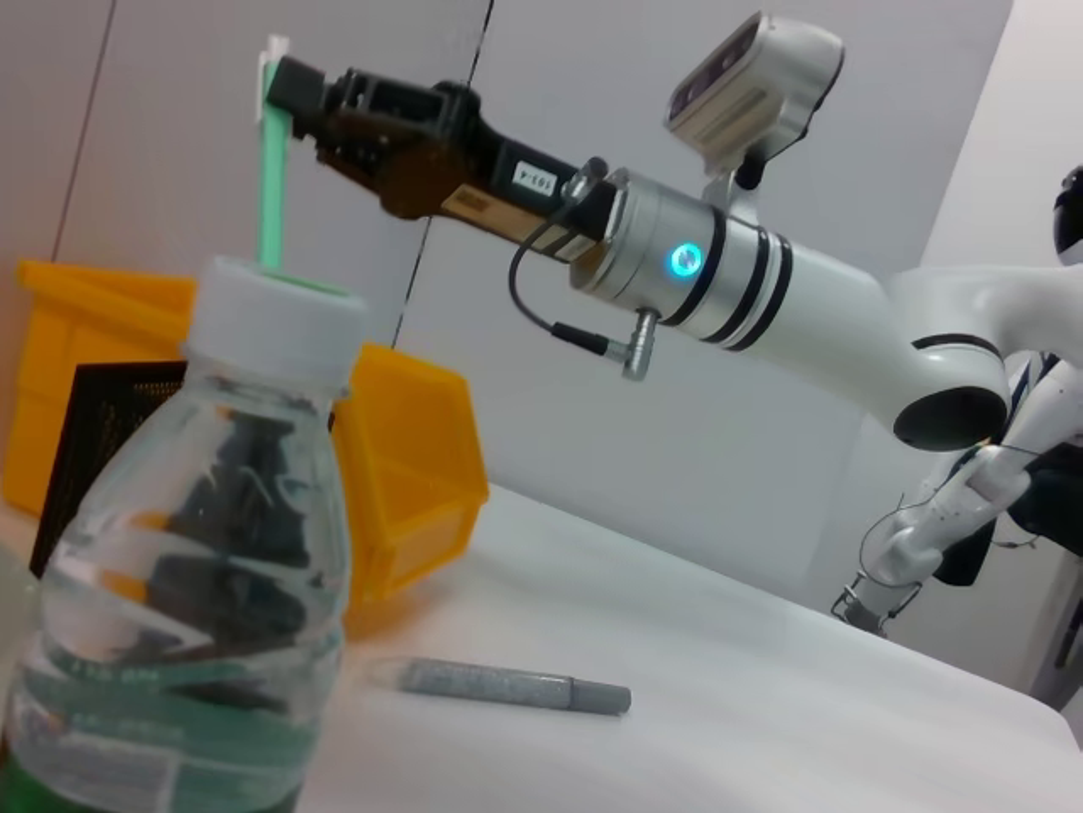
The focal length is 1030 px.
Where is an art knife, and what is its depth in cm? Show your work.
Position in the image: (500, 685)
Opposite edges: (365, 669), (630, 702)
Span in pixels = √((630 − 365)² + (702 − 669)²) = 267 px
Physical span ≈ 12.8 cm
Depth = focal length × physical span ÷ span in pixels = 1030 × 12.8 ÷ 267 = 49.4 cm
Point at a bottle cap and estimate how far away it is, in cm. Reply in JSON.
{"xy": [271, 314], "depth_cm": 18.4}
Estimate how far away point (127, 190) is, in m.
0.577
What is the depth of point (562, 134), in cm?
87.6
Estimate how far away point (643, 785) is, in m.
0.439
